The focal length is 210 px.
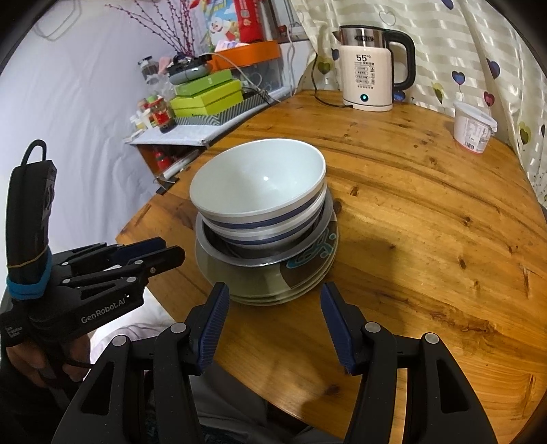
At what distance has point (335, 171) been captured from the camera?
0.978 feet

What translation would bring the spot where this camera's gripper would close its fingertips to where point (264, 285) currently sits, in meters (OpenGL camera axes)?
(-0.008, -0.009, -0.045)

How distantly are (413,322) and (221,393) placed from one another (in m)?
0.27

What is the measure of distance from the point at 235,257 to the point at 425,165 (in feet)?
1.10

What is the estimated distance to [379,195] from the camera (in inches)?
9.88

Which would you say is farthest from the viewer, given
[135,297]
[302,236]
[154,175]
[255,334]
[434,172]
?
[154,175]

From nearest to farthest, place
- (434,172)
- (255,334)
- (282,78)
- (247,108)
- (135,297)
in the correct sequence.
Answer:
(135,297) → (255,334) → (434,172) → (247,108) → (282,78)

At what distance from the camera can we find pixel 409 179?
259 mm

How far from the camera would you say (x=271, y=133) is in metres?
0.42

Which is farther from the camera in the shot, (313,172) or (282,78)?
(282,78)

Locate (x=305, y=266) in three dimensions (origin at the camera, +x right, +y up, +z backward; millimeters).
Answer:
(28, -30, -179)

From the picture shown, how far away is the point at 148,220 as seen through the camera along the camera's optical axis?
0.33 metres

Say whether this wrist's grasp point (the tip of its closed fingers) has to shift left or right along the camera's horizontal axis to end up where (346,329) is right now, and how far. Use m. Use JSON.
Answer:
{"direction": "right", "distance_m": 0.029}

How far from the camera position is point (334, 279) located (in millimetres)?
197

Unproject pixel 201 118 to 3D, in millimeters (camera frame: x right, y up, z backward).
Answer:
(-219, 350, -553)

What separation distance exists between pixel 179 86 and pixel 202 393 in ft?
2.69

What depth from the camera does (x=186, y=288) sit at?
226 mm

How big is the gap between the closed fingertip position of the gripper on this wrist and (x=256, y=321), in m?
0.08

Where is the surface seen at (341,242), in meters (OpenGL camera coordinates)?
(0.075, -0.012, -0.221)

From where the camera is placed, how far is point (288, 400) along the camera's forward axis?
0.13 metres

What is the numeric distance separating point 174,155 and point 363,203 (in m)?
1.07

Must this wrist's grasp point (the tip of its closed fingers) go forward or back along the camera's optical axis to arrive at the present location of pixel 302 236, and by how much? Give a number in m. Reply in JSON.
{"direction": "forward", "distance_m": 0.030}

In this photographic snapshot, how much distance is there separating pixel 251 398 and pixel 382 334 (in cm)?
30.5

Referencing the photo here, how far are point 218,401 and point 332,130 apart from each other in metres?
0.52

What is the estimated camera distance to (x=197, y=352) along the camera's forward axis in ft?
0.22

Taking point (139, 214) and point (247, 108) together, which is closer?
point (139, 214)

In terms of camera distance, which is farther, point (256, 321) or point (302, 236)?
point (256, 321)
